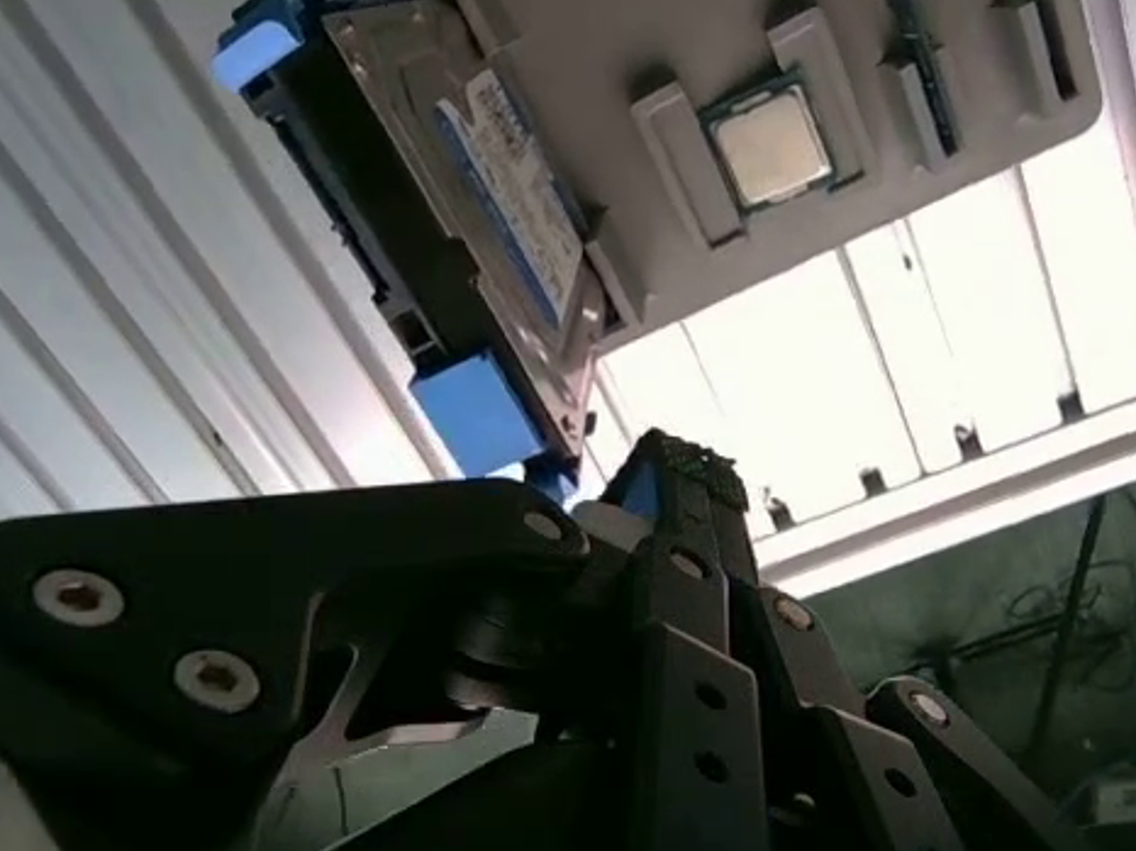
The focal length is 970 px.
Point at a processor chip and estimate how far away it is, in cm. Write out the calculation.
Position in the image: (764, 137)
Edges: (749, 95), (792, 196)
Size in the image = √((792 - 749)² + (196 - 95)²) = 110 px
Actual size ≈ 3.4 cm
Distance from the camera = focal length × actual size / size in the image = 970 × 3.4 / 110 = 30.0 cm
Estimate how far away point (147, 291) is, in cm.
36.7
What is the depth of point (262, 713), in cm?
7.1
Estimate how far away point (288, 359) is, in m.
0.380
